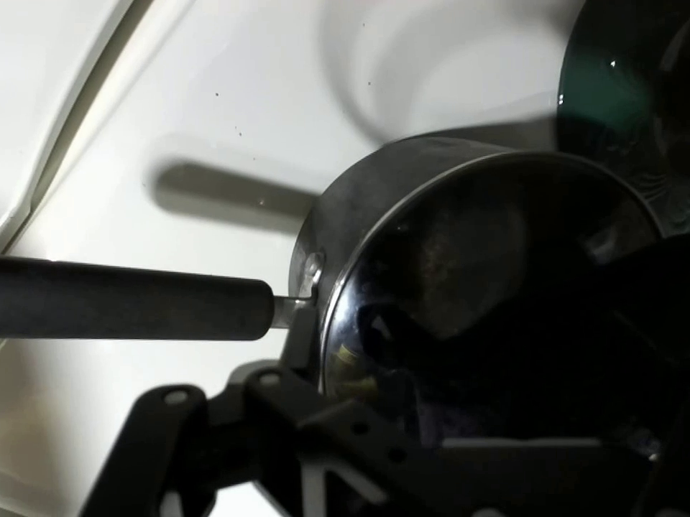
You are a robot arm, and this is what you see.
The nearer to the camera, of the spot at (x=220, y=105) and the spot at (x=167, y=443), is the spot at (x=167, y=443).
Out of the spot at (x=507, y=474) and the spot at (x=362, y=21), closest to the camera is the spot at (x=507, y=474).
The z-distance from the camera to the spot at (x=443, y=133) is 34.3 cm.
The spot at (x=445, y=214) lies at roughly 35.5 cm from the camera.
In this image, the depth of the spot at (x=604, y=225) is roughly 27.2 cm.
